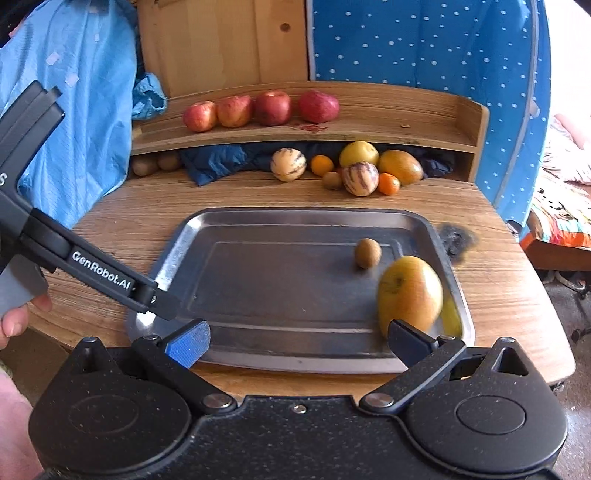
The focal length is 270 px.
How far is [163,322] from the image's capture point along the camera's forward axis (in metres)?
0.23

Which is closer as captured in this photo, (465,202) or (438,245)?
(438,245)

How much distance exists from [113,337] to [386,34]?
0.58 metres

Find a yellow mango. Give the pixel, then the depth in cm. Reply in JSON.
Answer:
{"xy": [410, 293], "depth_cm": 18.4}

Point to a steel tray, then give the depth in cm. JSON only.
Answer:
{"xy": [280, 225], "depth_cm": 33.1}

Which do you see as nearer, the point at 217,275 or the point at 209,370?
the point at 209,370

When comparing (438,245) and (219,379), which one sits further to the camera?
(438,245)

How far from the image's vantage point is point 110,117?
38.4 centimetres

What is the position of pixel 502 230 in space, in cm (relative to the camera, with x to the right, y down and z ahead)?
(28.0, -3.3, 30.5)

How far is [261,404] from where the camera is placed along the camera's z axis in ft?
0.18

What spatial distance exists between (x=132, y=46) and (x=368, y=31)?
19.02 inches

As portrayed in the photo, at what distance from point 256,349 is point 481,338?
195 mm

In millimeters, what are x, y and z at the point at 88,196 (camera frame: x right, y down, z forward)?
(-398, -109, 403)

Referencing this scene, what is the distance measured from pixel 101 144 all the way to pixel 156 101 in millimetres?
141

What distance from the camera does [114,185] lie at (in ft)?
1.50

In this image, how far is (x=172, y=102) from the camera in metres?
0.47

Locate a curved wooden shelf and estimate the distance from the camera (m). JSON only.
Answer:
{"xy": [406, 129], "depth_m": 0.411}

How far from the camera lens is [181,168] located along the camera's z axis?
49.6cm

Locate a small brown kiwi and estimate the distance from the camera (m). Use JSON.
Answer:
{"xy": [368, 253], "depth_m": 0.261}

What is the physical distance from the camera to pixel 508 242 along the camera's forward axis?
0.936ft

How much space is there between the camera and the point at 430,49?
0.35m
